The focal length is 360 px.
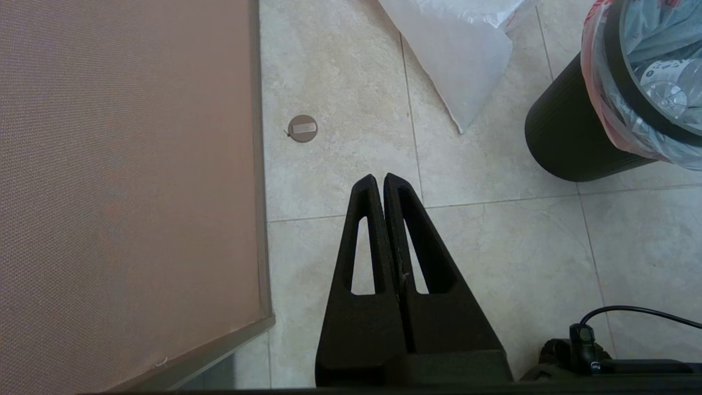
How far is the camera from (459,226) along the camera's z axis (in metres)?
0.673

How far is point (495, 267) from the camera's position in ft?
2.162

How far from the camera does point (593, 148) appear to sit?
1.900 ft

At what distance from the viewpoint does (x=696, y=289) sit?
25.60 inches

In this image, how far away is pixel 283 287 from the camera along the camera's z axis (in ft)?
2.088

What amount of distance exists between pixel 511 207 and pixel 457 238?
0.125 m

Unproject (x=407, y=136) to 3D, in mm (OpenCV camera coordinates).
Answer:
(111, -129, 707)

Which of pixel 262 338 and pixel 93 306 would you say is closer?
pixel 93 306

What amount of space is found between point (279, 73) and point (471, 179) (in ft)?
1.457

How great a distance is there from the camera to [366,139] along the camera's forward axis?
704 millimetres

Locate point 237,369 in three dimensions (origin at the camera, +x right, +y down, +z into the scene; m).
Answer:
(-0.195, 0.287, 0.607)

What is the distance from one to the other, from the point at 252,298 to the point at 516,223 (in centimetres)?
49.5

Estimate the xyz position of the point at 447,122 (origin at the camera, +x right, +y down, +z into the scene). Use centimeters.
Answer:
(19.5, -16.1, 71.7)

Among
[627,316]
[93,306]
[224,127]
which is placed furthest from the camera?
[627,316]

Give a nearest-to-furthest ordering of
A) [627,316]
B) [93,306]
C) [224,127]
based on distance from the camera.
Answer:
1. [93,306]
2. [224,127]
3. [627,316]

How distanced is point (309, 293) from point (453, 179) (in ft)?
1.135

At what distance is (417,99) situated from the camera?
72.8 cm

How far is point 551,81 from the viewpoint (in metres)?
0.752

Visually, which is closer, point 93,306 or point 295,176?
point 93,306

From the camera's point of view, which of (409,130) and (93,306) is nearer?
(93,306)

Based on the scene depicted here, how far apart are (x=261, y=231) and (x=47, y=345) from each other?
1.273ft

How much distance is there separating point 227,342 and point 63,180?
278mm

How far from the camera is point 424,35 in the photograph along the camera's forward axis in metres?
0.668
